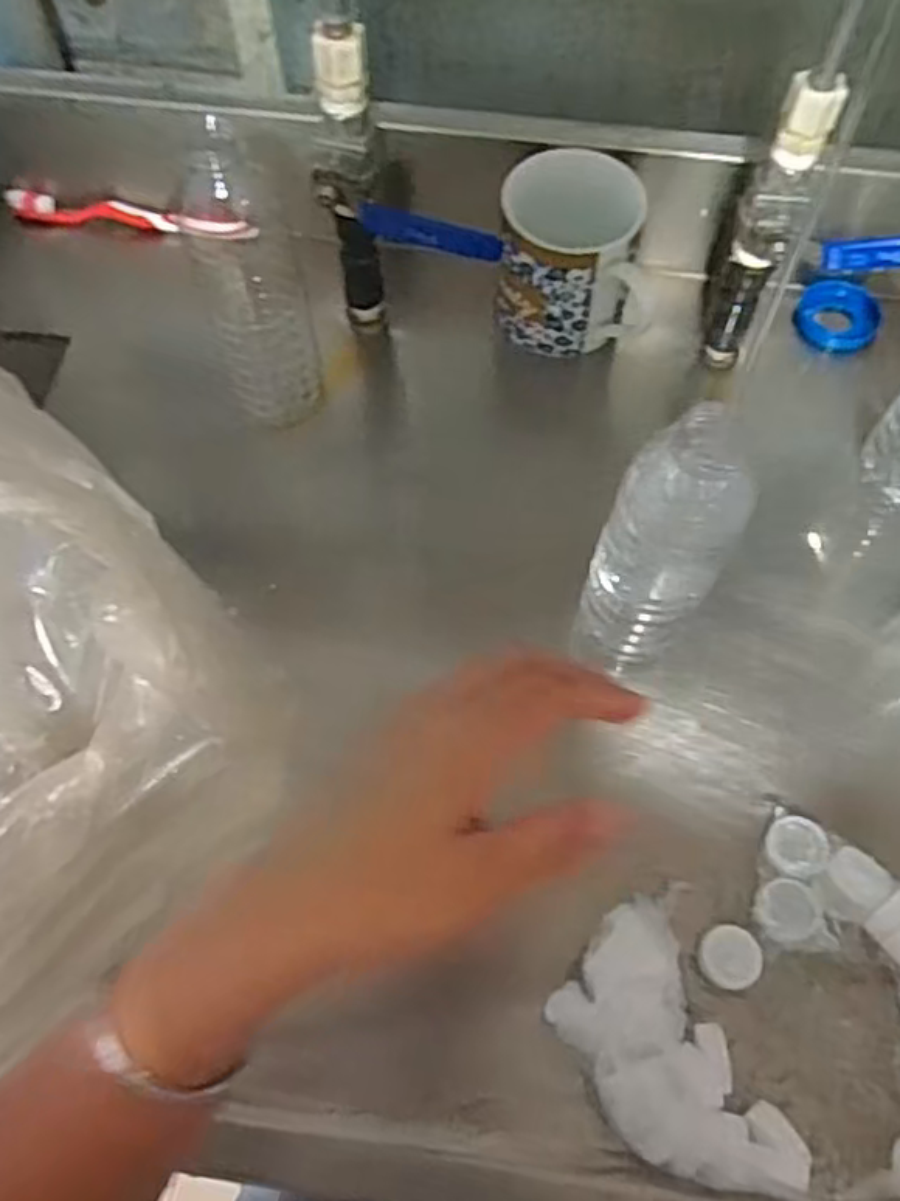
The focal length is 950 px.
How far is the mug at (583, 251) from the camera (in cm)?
62.0
